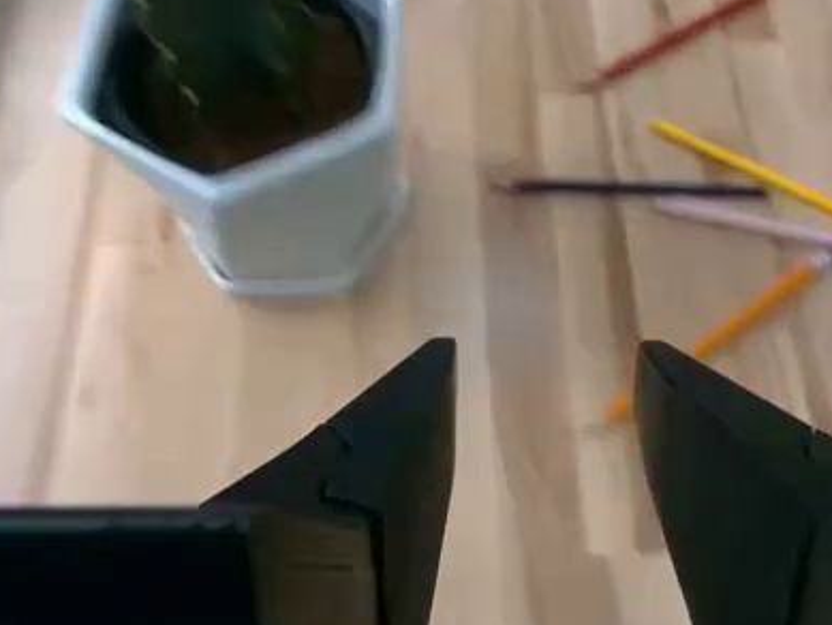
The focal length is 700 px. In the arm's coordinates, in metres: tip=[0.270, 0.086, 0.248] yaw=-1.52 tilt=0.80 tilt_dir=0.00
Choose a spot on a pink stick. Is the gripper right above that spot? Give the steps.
Pink stick: at (691, 208)
Where the gripper would land: (494, 522)
Error right in the picture ≈ 0.124 m
Error up in the picture ≈ 0.183 m
Picture right, in the arm's axes = (cos(yaw), sin(yaw)) = (cos(-1.52), sin(-1.52)) = (0.051, -0.999)
Picture up, in the arm's axes = (-sin(yaw), cos(yaw)) = (0.999, 0.051)
Move = error right × picture right + error up × picture up = 0.124 × (0.051, -0.999) + 0.183 × (0.999, 0.051) = (0.189, -0.115) m
Target = tip + move = (0.270, 0.086) + (0.189, -0.115) = (0.459, -0.029) m
Length of the move = √(0.189² + (-0.115)²) = 0.221 m
Lined up (within 0.02 m)? 0.221 ≥ 0.02, so no
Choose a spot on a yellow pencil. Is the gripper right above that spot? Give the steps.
Yellow pencil: at (668, 129)
Where the gripper would land: (494, 522)
Error right in the picture ≈ 0.114 m
Error up in the picture ≈ 0.240 m
Picture right, in the arm's axes = (cos(yaw), sin(yaw)) = (cos(-1.52), sin(-1.52)) = (0.051, -0.999)
Picture up, in the arm's axes = (-sin(yaw), cos(yaw)) = (0.999, 0.051)
Move = error right × picture right + error up × picture up = 0.114 × (0.051, -0.999) + 0.240 × (0.999, 0.051) = (0.246, -0.102) m
Target = tip + move = (0.270, 0.086) + (0.246, -0.102) = (0.516, -0.016) m
Length of the move = √(0.246² + (-0.102)²) = 0.266 m
Lined up (within 0.02 m)? 0.266 ≥ 0.02, so no
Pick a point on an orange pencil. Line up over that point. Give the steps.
Orange pencil: at (815, 266)
Where the gripper would land: (494, 522)
Error right in the picture ≈ 0.198 m
Error up in the picture ≈ 0.145 m
Picture right, in the arm's axes = (cos(yaw), sin(yaw)) = (cos(-1.52), sin(-1.52)) = (0.051, -0.999)
Picture up, in the arm's axes = (-sin(yaw), cos(yaw)) = (0.999, 0.051)
Move = error right × picture right + error up × picture up = 0.198 × (0.051, -0.999) + 0.145 × (0.999, 0.051) = (0.155, -0.190) m
Target = tip + move = (0.270, 0.086) + (0.155, -0.190) = (0.425, -0.104) m
Length of the move = √(0.155² + (-0.190)²) = 0.245 m
Lined up before the move (within 0.02 m)? 0.245 ≥ 0.02, so no
